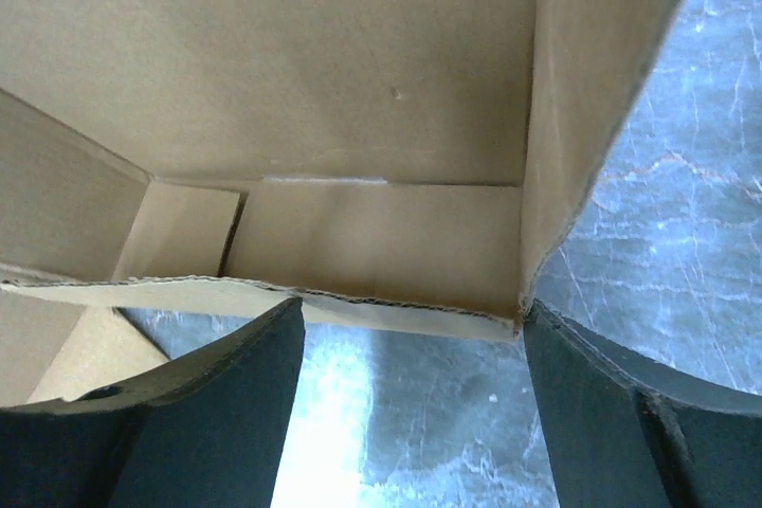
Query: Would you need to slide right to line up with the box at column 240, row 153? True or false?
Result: False
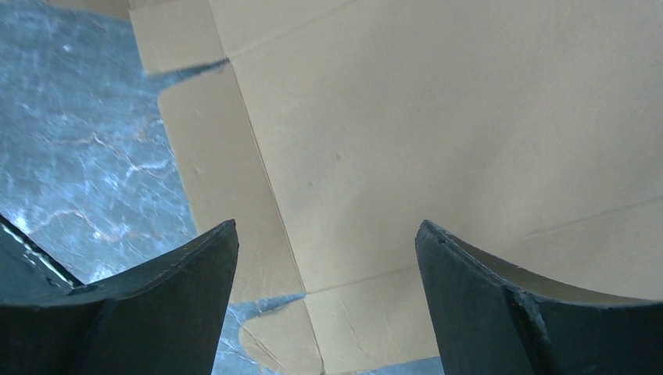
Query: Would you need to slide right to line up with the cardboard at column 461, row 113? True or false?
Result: True
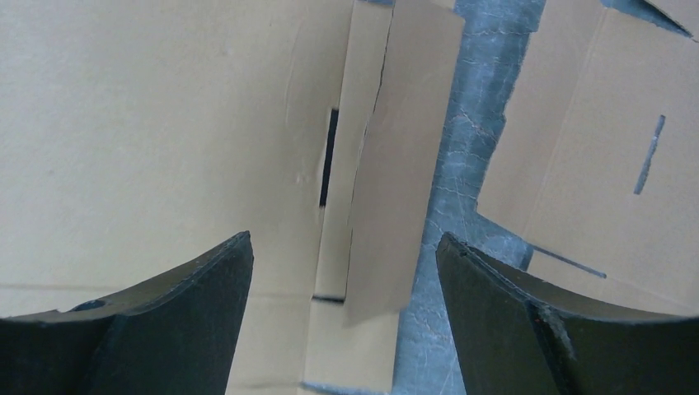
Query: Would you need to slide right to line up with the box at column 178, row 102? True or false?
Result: False
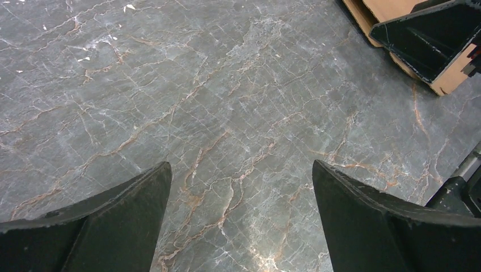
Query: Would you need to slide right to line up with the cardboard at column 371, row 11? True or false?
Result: True
